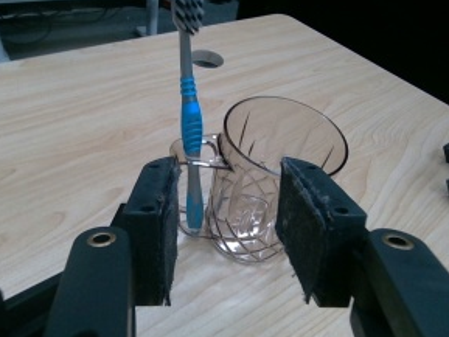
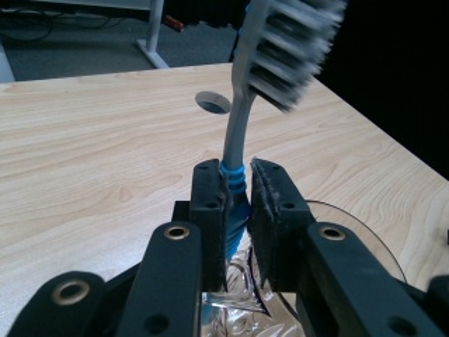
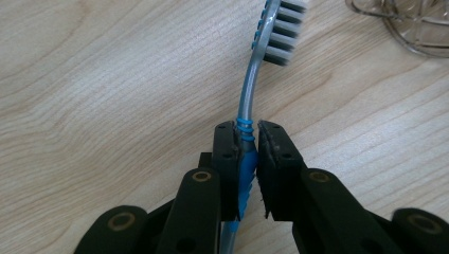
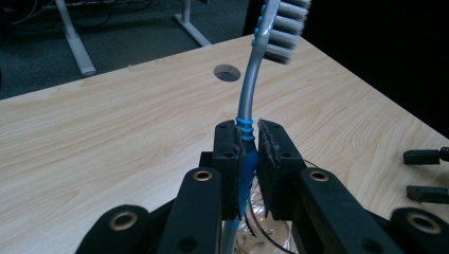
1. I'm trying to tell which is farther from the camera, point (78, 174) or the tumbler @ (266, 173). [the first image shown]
point (78, 174)
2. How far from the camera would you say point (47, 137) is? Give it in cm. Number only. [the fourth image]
27.9
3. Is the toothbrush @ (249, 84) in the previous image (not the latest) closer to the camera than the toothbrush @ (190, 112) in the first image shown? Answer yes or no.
yes
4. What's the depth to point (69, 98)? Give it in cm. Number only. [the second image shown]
31.6
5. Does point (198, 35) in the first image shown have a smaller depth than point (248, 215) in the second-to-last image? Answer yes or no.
no
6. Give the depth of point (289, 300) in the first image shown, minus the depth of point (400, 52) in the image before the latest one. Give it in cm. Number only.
12.4
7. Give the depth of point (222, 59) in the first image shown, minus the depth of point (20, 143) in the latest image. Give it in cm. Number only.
20.1
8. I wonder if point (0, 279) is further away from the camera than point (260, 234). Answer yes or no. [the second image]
yes
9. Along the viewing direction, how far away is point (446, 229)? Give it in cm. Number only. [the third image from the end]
36.9
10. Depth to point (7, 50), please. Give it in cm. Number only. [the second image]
134.3
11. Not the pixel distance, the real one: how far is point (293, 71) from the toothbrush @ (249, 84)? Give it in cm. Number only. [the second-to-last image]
4.0
